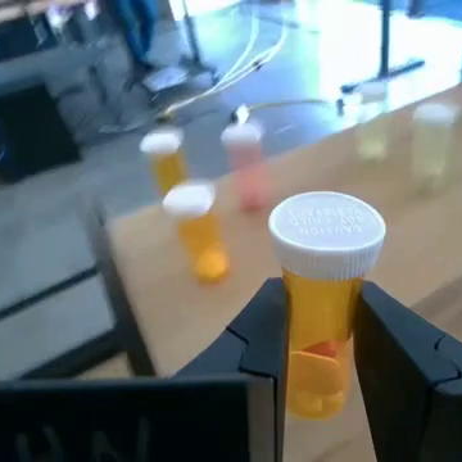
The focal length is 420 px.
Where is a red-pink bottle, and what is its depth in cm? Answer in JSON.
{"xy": [243, 134], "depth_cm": 29.2}
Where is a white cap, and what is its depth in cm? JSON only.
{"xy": [327, 229], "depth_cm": 9.4}
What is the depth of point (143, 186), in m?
2.156
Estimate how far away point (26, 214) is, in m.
2.118
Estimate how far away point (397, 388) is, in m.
0.075
